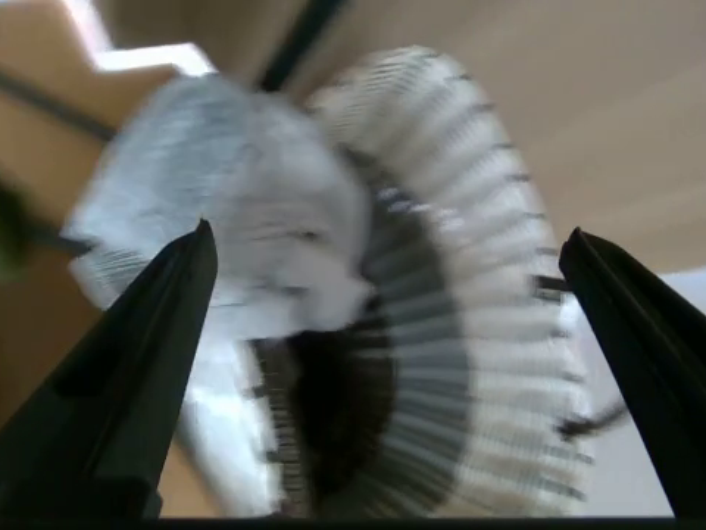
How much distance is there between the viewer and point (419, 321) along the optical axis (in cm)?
61.5

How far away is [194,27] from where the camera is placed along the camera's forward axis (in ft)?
2.27

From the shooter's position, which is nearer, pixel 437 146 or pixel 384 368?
pixel 437 146

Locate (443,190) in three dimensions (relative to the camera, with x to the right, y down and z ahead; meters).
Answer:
(0.097, -0.079, 0.509)

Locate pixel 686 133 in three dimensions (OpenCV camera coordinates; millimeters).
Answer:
(436, -172, 611)

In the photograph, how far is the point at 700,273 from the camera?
0.79 meters

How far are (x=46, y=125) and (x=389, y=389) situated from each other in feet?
1.98

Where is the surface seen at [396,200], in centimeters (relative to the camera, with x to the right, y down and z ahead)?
(5.3, -7.6, 57.2)

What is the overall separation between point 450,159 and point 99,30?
56.7 cm

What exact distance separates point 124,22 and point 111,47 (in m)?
0.04

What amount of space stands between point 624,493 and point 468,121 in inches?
27.22

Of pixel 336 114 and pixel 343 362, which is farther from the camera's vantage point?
pixel 343 362

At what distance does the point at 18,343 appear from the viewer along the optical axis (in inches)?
23.49

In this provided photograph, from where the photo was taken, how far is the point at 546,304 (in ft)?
1.52

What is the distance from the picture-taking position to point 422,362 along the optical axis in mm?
626

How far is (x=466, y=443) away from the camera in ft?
1.78

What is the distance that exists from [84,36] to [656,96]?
780 mm

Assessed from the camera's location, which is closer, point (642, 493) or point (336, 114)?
point (336, 114)

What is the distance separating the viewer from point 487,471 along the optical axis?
0.50 metres

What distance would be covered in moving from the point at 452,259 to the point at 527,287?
0.315ft

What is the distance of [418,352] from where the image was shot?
2.070 feet
